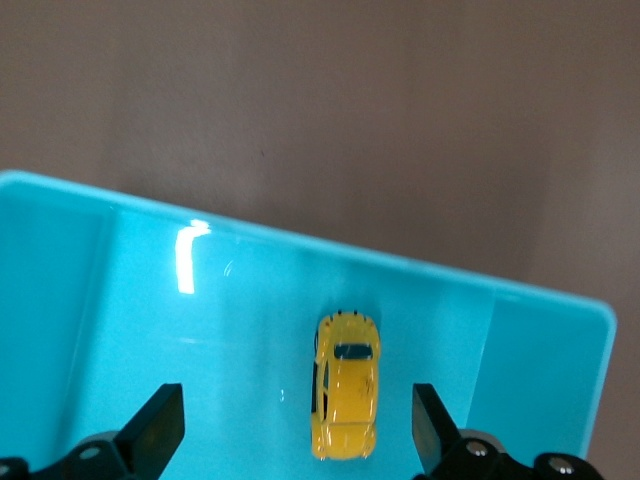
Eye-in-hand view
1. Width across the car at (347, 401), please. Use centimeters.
roughly 4.3 centimeters
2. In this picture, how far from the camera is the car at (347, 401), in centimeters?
roughly 24.4 centimeters
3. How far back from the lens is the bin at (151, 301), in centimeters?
roughly 26.3 centimeters
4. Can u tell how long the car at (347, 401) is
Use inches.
roughly 3.7 inches
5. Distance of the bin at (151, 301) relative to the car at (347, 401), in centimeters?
roughly 14.6 centimeters
